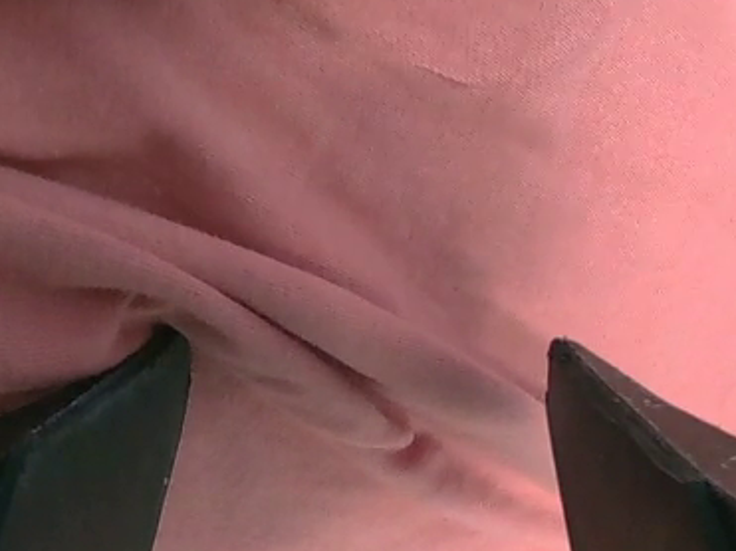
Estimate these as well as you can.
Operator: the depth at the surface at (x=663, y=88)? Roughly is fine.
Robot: 18 centimetres
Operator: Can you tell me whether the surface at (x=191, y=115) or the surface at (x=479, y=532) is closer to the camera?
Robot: the surface at (x=191, y=115)
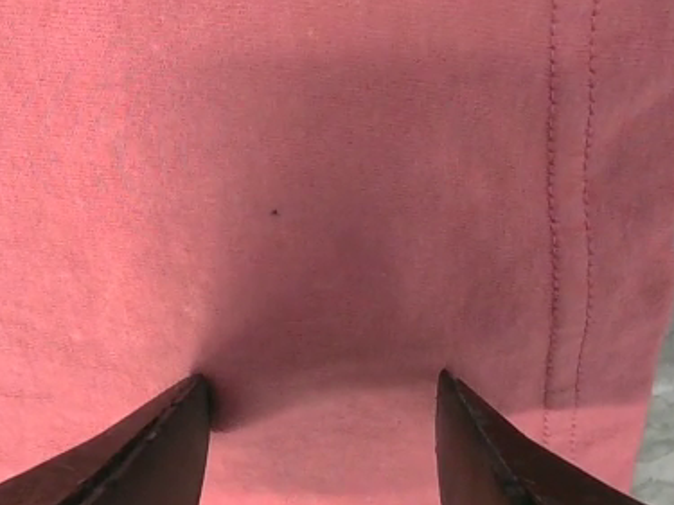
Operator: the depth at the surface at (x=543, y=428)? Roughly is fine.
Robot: 15 centimetres
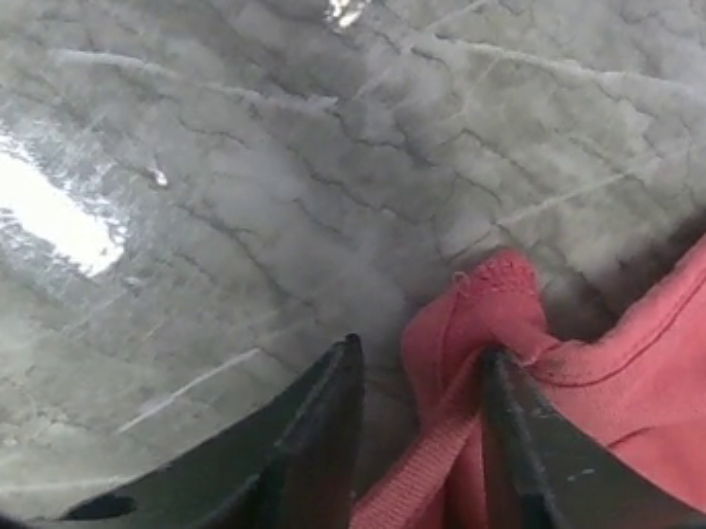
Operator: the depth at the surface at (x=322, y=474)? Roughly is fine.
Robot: 10 centimetres
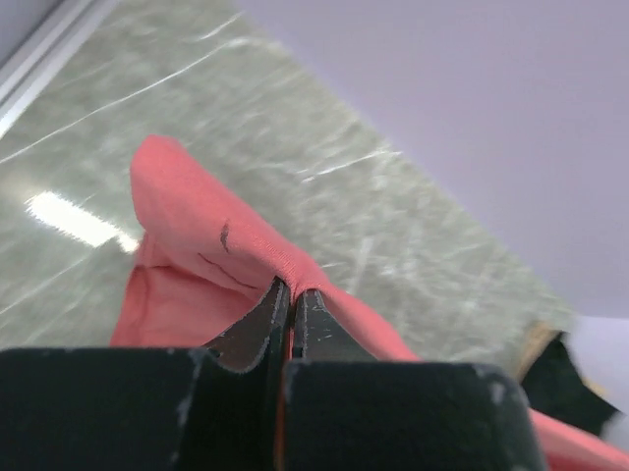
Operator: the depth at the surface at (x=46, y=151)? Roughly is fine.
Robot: 41 centimetres
